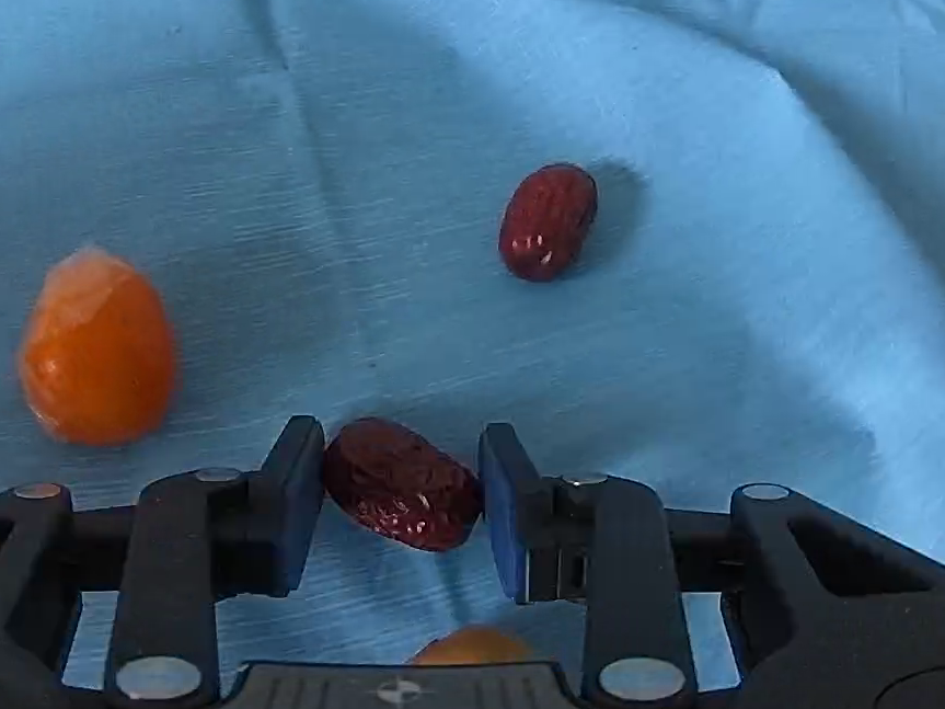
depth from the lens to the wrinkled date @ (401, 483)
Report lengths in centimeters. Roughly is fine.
13 cm
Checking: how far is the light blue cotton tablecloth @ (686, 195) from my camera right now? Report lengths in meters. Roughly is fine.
0.21 m
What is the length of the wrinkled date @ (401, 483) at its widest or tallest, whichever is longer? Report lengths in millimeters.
29 mm
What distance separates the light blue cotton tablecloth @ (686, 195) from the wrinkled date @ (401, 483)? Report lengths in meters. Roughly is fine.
0.12 m
